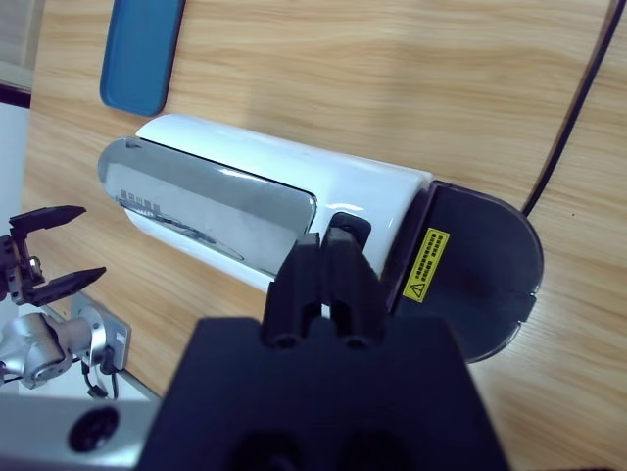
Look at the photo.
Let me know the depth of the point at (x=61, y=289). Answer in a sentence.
Relative to the camera, the point at (x=61, y=289) sits at a depth of 313 mm.
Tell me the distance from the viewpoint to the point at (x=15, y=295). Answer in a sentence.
The point at (x=15, y=295) has a depth from the camera of 295 mm.
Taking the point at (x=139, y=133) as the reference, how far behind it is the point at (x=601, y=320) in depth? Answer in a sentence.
The range offset of the point at (x=601, y=320) beyond the point at (x=139, y=133) is 78 mm.
